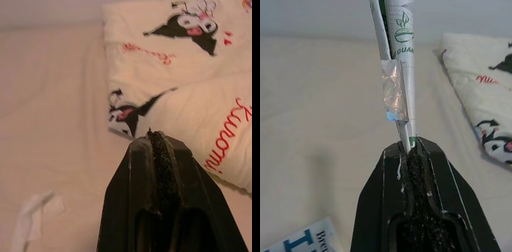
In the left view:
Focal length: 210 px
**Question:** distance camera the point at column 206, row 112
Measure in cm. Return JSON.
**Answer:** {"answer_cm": 34.2}

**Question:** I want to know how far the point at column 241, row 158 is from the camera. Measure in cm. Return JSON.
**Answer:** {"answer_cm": 31.2}

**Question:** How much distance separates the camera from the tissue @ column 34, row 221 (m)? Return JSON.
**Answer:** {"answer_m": 0.360}

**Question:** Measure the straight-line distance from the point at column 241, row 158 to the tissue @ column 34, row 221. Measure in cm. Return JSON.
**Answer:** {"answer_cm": 34.9}

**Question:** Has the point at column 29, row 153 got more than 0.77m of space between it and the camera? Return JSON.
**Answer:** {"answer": false}

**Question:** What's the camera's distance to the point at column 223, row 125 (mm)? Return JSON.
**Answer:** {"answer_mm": 329}

